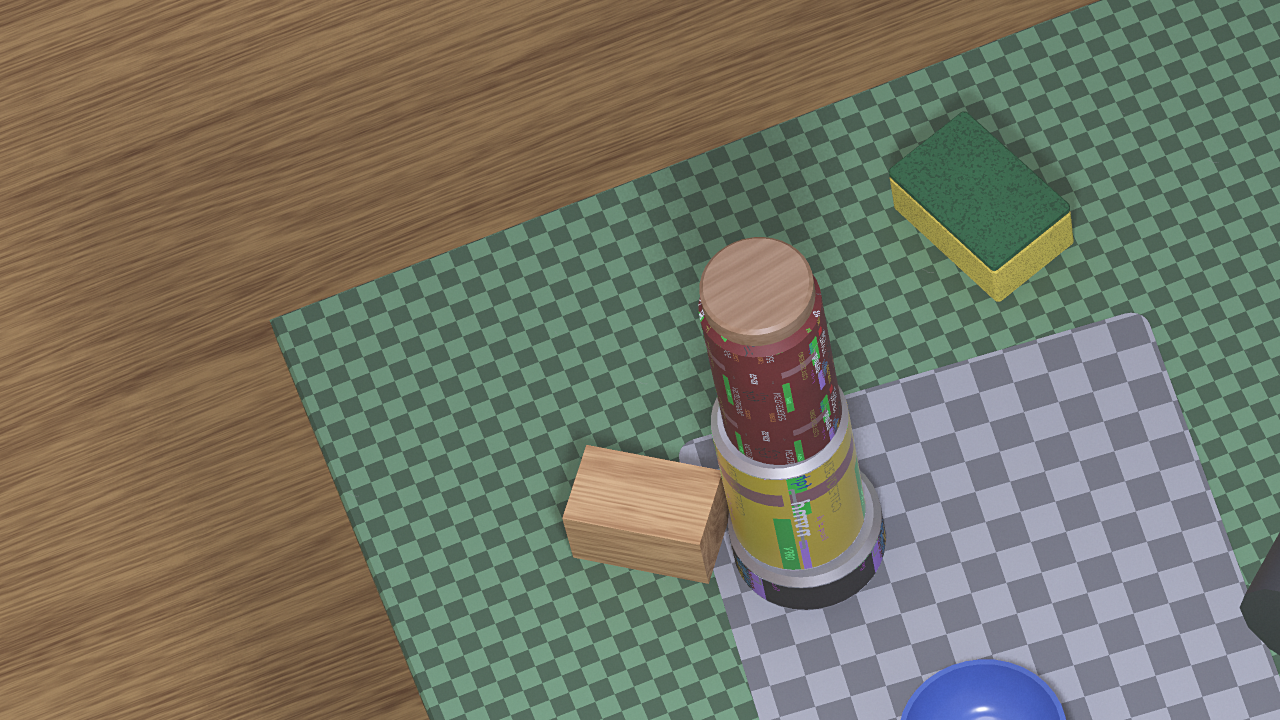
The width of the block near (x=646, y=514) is 0.1 metres.
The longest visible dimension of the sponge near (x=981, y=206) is 0.1 metres.
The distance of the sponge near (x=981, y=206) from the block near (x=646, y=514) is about 0.3 metres.
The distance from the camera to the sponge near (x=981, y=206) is 3.2 metres.
